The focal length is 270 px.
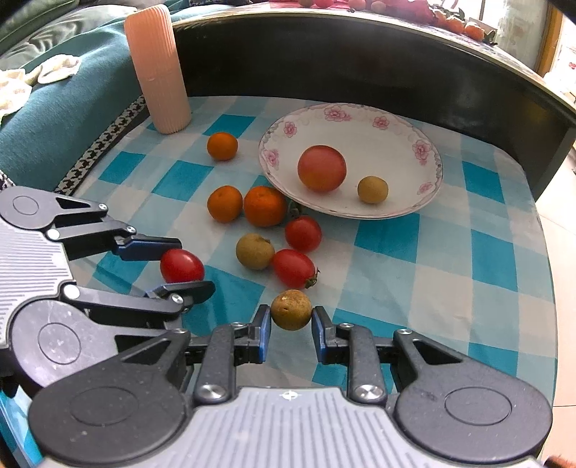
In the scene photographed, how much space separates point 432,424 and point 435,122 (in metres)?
0.363

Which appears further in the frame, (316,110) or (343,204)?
(316,110)

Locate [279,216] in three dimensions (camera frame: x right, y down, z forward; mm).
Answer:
(-8, -28, 217)

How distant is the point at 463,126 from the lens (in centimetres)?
27.3

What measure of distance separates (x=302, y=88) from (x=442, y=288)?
0.307 m

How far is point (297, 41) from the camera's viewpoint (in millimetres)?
259

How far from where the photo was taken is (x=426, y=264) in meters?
0.202

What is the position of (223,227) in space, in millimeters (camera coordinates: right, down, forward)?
(-58, -20, 233)

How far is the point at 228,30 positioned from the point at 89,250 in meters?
0.328

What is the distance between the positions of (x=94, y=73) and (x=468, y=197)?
1.602ft

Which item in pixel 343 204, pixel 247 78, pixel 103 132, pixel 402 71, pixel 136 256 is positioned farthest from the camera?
pixel 247 78

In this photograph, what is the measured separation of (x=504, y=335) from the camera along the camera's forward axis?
0.519 feet

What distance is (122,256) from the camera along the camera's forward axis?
0.147m

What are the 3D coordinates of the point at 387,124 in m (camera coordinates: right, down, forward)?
(0.114, -0.147, 0.272)

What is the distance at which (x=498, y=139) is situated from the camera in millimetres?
259

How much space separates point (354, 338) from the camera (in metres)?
0.087

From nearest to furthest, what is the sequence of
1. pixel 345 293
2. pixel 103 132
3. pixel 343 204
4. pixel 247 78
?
pixel 345 293
pixel 343 204
pixel 103 132
pixel 247 78

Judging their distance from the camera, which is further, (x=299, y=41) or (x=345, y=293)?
(x=299, y=41)

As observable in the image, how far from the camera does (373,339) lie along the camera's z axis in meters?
0.086

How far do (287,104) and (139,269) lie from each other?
0.288 metres

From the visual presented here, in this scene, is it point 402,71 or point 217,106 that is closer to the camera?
point 402,71

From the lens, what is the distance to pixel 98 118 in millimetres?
263

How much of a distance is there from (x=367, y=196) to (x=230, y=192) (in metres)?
0.118
